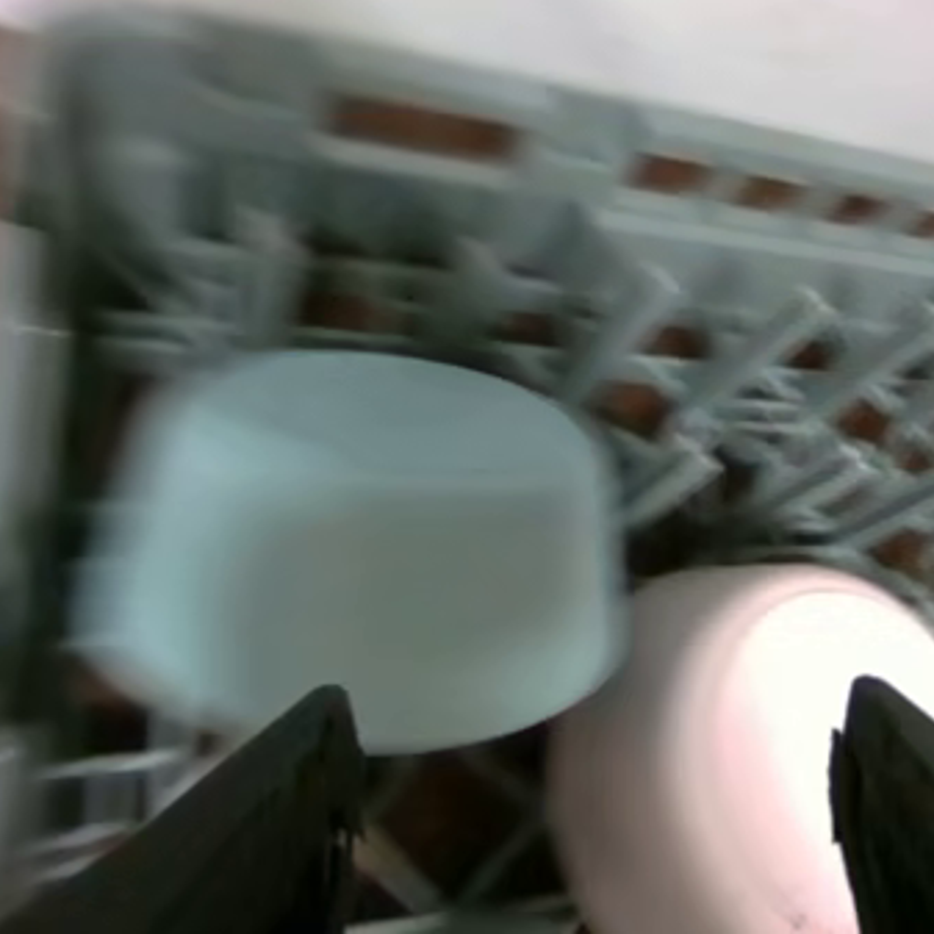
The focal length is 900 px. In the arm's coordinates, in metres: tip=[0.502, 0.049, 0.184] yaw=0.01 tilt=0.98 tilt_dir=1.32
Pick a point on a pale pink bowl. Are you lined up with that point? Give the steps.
Pale pink bowl: pixel (691, 752)
Going straight down, the gripper lands at: (345, 858)
Gap right in the image ≈ 0.062 m
Gap up in the image ≈ 0.019 m
Image right, in the arm's axes = (cos(yaw), sin(yaw)) = (cos(0.01), sin(0.01)) = (1.000, 0.010)
Image up, in the arm's axes = (-sin(yaw), cos(yaw)) = (-0.010, 1.000)
Move = gap right × image right + gap up × image up = 0.062 × (1.000, 0.010) + 0.019 × (-0.010, 1.000) = (0.062, 0.020) m
New position = tip + move = (0.502, 0.049) + (0.062, 0.020) = (0.564, 0.069) m
Length of the move = √(0.062² + 0.020²) = 0.065 m
Lined up (within 0.02 m)? 0.065 ≥ 0.02, so no
